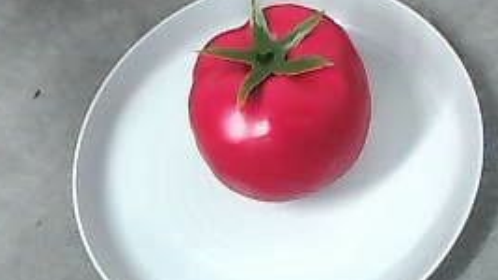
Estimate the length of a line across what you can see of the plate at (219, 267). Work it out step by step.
True size ≈ 18.4 cm
Opposite edges: (75, 164), (482, 164)
Size in pixels = 482 - 75 = 407 px
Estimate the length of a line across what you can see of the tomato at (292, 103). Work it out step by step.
True size ≈ 7.5 cm
Opposite edges: (190, 88), (369, 116)
Size in pixels = sqrt((369 - 190)^2 + (116 - 88)^2) = 181 px
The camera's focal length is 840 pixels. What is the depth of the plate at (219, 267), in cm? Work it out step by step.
Depth = focal length * true size / size in pixels = 840 * 18.4 / 407 = 38.0 cm
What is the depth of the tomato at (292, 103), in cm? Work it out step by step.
Depth = focal length * true size / size in pixels = 840 * 7.5 / 181 = 34.8 cm
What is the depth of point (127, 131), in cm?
42.3
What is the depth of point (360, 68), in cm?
35.5
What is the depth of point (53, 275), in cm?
41.3
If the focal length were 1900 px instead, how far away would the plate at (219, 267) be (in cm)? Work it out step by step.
Depth = focal length * true size / size in pixels = 1900 * 18.4 / 407 = 85.9 cm
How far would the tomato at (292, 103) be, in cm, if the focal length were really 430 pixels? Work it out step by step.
Depth = focal length * true size / size in pixels = 430 * 7.5 / 181 = 17.8 cm
